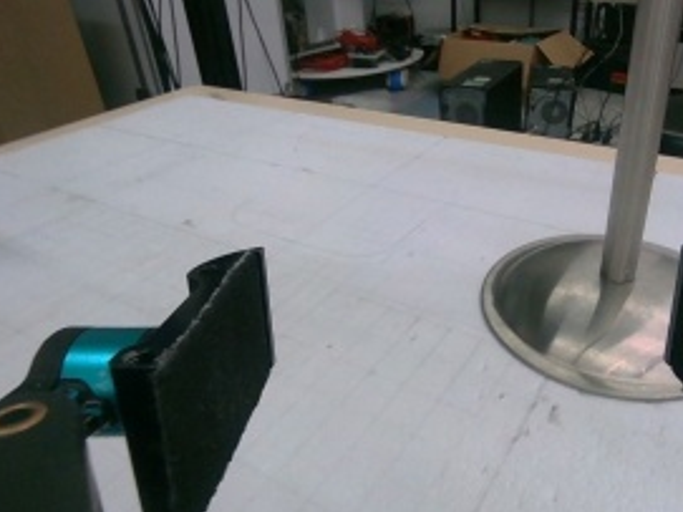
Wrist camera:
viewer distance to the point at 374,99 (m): 3.0
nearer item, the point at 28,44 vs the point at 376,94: point at 28,44
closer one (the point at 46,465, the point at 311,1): point at 46,465
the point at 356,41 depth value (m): 3.2
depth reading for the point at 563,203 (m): 0.4
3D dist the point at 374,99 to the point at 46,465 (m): 3.1
